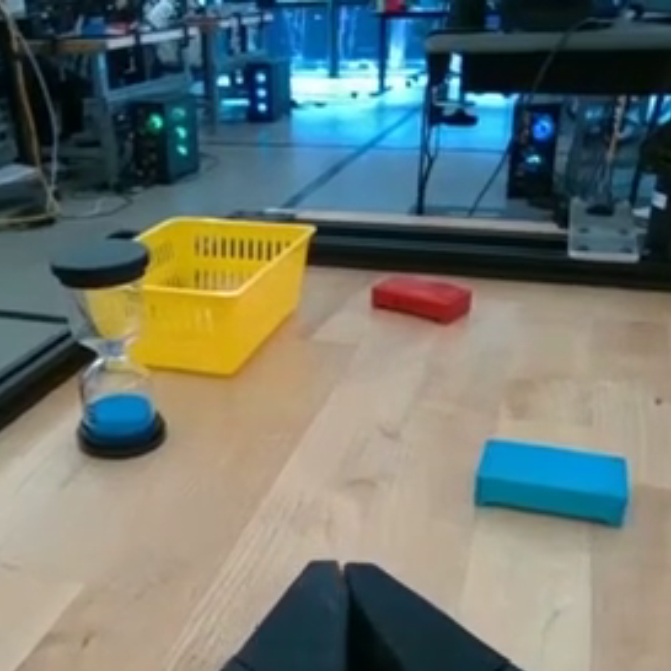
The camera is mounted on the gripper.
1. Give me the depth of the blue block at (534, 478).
13.5 inches
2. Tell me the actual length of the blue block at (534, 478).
2.4 inches
